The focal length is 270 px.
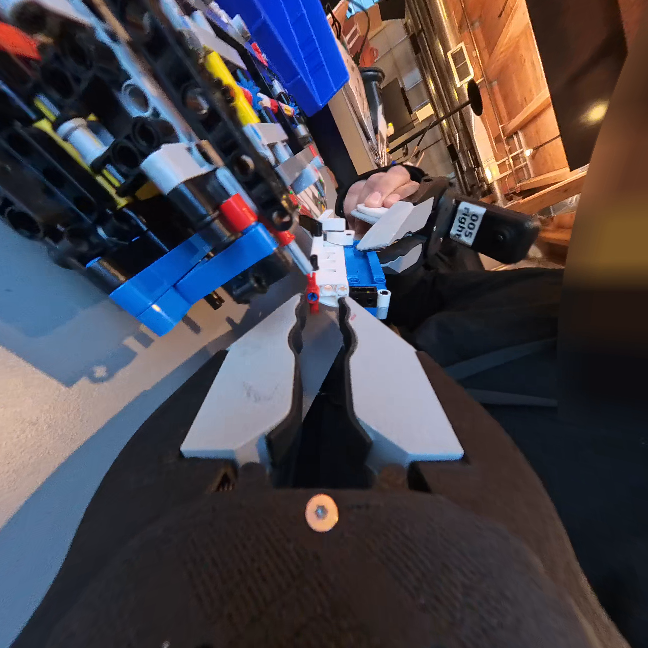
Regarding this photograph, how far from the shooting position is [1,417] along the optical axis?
70 millimetres

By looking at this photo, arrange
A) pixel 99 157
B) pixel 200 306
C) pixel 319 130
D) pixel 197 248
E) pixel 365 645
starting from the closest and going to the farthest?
pixel 365 645 → pixel 99 157 → pixel 197 248 → pixel 200 306 → pixel 319 130

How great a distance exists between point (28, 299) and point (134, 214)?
41mm

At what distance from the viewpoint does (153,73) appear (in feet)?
0.219

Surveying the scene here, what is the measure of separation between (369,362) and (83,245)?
0.083m

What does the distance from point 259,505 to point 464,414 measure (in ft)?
0.181

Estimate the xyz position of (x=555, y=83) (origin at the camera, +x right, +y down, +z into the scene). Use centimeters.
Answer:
(248.2, -257.9, 292.0)

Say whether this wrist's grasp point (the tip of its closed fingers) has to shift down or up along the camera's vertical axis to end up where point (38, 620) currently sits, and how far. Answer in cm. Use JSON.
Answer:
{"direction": "down", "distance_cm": 6.0}

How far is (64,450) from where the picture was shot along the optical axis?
0.078 meters

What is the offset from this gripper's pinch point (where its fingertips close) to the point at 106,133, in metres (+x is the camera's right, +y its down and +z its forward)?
(-0.055, -0.034, -0.083)

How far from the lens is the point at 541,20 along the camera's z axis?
108.23 inches

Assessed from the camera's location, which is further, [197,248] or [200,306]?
[200,306]

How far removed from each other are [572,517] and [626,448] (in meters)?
0.066

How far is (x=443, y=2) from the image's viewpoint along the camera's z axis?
14.949 ft

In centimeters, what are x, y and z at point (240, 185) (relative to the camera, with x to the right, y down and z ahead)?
(-2.3, -3.9, 7.6)

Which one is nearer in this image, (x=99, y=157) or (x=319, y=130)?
(x=99, y=157)

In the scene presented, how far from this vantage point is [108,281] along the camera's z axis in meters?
0.068

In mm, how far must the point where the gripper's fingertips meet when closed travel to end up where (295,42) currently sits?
493

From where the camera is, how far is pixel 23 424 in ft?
0.239

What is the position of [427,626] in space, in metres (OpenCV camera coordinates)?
(0.015, 0.043, 0.038)

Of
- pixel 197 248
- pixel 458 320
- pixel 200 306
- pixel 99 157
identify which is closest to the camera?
pixel 99 157

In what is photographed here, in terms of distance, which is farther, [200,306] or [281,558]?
[200,306]

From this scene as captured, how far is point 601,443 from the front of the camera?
0.660ft

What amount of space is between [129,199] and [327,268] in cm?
10.7

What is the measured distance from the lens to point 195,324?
133mm

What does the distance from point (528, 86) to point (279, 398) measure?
6436mm

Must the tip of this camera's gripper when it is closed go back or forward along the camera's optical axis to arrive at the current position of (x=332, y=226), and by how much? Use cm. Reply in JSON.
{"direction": "forward", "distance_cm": 6.8}
